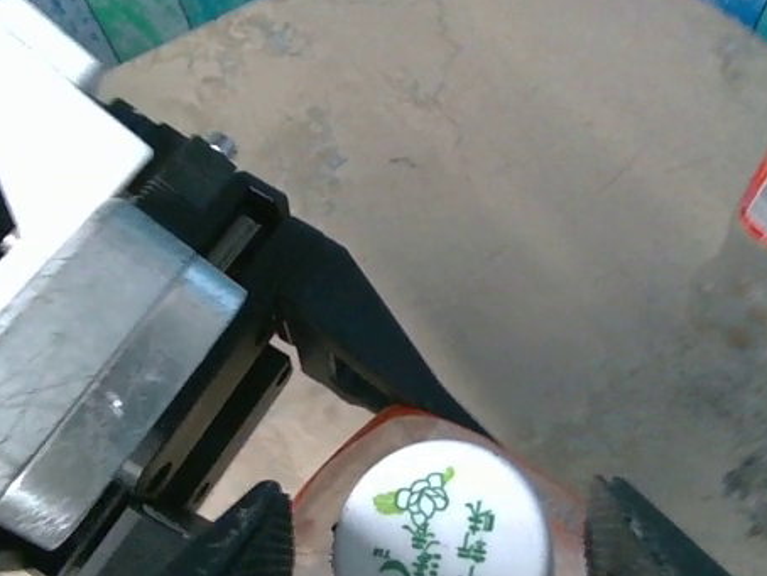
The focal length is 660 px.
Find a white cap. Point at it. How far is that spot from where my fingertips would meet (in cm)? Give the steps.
Where the fingertips would meet: pixel (441, 514), depth ≈ 9.6 cm
White cap: pixel (443, 553), depth ≈ 8.5 cm
Forward = object depth - fingertip depth = 8.5 - 9.6 = -1.1 cm
Right of the fingertips ≈ 0.0 cm
Down from the fingertips ≈ 0.2 cm
Total distance = √(forward² + right² + down²) = √((-1.1)² + 0.0² + 0.2²) = 1.1 cm
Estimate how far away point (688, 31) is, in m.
0.593
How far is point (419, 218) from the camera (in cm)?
50.2
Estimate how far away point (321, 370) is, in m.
0.182
